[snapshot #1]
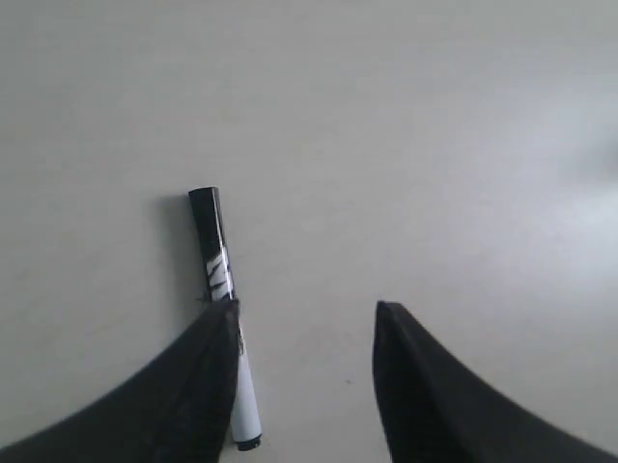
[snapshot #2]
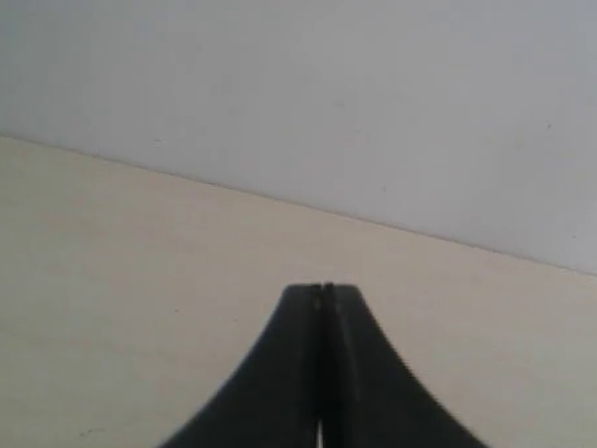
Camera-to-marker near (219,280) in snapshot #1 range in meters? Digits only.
0.258
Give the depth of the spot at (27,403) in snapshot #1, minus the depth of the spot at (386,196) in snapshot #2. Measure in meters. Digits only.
-0.478
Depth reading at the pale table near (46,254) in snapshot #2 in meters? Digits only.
0.513
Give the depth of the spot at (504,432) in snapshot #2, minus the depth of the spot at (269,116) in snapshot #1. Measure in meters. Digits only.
0.172
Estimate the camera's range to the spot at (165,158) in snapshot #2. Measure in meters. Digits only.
0.676
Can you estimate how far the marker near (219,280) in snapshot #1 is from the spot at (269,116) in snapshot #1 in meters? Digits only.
0.109
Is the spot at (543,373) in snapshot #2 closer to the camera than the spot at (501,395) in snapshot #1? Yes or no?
no
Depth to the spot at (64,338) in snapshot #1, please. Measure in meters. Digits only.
0.239
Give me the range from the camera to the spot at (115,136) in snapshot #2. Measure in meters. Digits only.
0.662
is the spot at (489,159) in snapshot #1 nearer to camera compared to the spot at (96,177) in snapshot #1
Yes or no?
no
